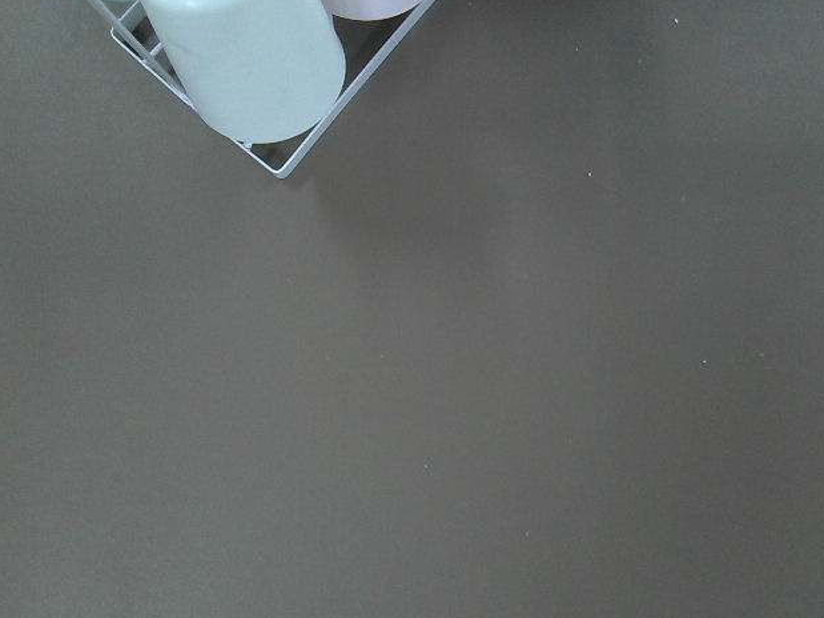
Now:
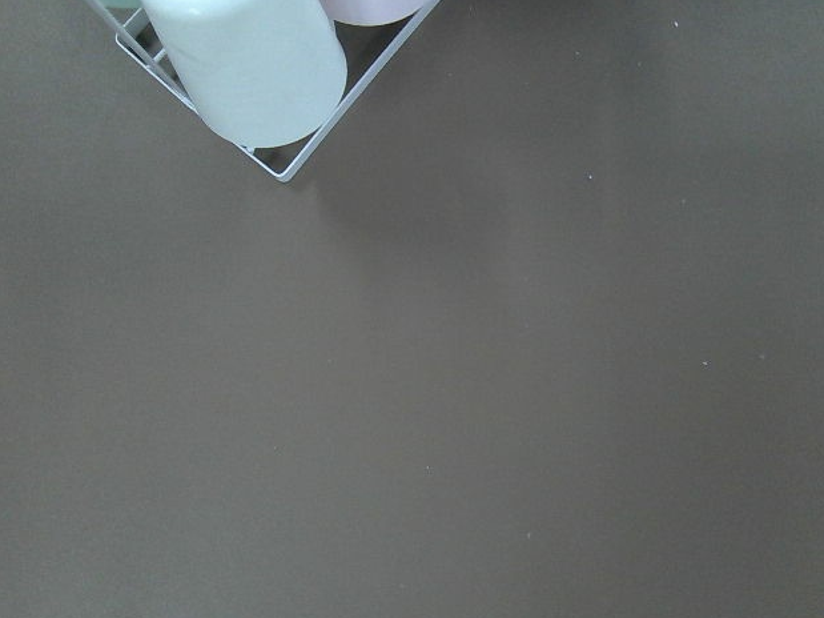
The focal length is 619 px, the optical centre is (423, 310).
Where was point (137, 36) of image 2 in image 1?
[134, 30]
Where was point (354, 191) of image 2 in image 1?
[352, 187]
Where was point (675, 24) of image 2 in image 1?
[675, 21]
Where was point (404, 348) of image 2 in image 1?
[402, 346]
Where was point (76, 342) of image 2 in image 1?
[71, 340]
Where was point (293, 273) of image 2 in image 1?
[290, 270]
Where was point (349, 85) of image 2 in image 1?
[348, 80]
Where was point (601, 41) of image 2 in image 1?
[600, 38]
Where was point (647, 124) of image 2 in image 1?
[647, 121]
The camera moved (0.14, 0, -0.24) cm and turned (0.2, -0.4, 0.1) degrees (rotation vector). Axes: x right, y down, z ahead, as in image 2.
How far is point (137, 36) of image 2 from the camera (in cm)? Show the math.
Same point in image 1: (134, 30)
Lens distortion: small
Without the rotation = (134, 30) rotated by (-0.2, 0.4, -0.1) degrees = (139, 34)
Shift in x = 139 - 137 = 2 px, too small to triangulate
Depth by eye ~ 38.0 cm
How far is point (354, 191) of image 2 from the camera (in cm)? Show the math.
Same point in image 1: (352, 187)
Lens distortion: small
Without the rotation = (352, 187) rotated by (-0.2, 0.4, -0.1) degrees = (356, 189)
Shift in x = 356 - 354 = 2 px, too small to triangulate
Depth by eye ~ 38.0 cm
